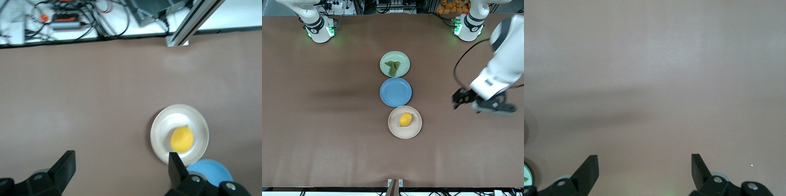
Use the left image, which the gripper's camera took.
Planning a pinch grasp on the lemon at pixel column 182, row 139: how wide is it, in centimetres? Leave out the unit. 6.9
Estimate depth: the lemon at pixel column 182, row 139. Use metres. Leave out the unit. 0.481
